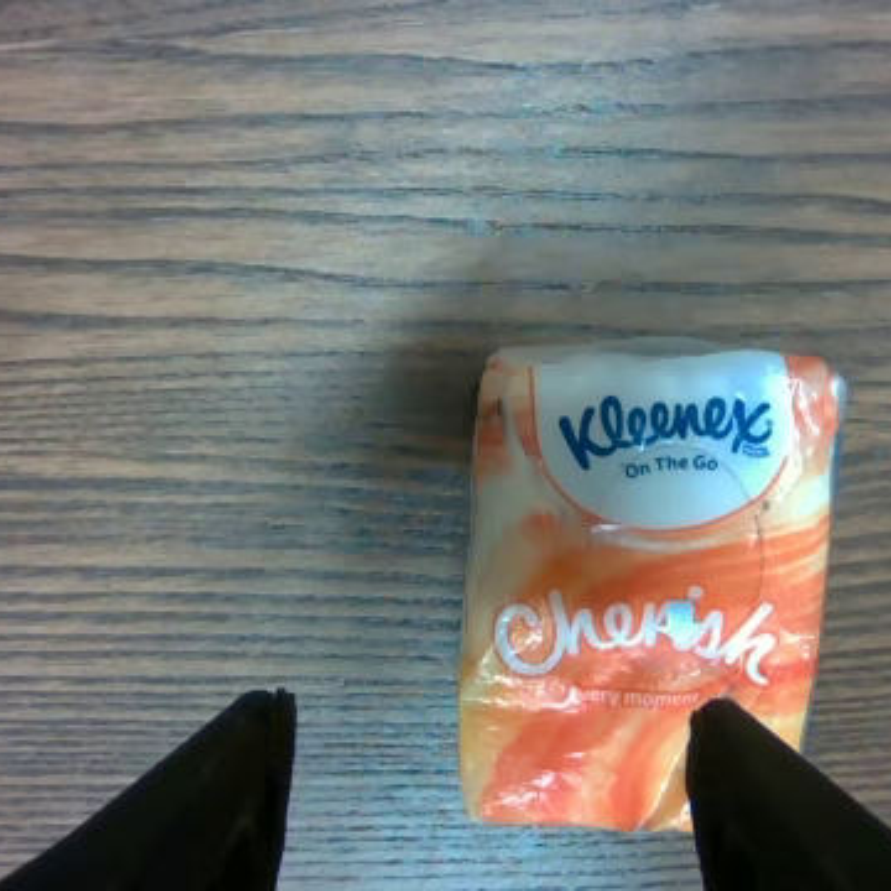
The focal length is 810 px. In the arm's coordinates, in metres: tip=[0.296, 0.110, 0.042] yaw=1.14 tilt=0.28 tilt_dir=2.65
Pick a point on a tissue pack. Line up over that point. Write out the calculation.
Tissue pack: pixel (664, 582)
Going straight down, the gripper lands at: (491, 650)
Error right in the image: about 0.025 m
Error up in the image: about 0.011 m
Image right, in the arm's axes = (cos(yaw), sin(yaw)) = (cos(1.14), sin(1.14)) = (0.418, 0.909)
Image up, in the arm's axes = (-sin(yaw), cos(yaw)) = (-0.909, 0.418)
Move = error right * image right + error up * image up = 0.025 * (0.418, 0.909) + 0.011 * (-0.909, 0.418) = (0.000, 0.027) m
Goal = tip + move = (0.296, 0.110) + (0.000, 0.027) = (0.296, 0.137) m
Distance to move = sqrt(0.000^2 + 0.027^2) = 0.027 m
Already lined up (within 0.02 m)? 0.027 >= 0.02, so no
